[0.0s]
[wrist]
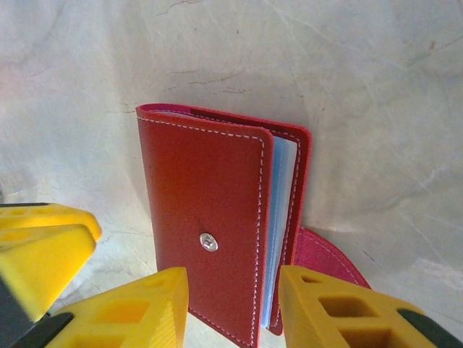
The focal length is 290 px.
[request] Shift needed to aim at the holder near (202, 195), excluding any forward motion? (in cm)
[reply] 1.2cm left, then 1.4cm up.
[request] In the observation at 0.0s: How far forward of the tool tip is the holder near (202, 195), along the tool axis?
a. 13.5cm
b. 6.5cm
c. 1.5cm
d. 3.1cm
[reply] d
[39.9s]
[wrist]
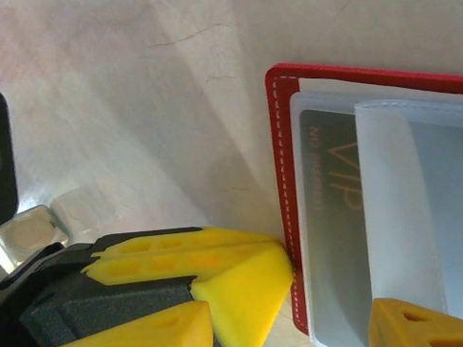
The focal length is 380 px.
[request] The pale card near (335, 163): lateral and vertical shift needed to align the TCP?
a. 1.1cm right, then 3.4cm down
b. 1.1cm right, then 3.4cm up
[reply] b
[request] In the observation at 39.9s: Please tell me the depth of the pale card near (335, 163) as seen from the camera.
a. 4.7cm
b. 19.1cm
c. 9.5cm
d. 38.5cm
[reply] c
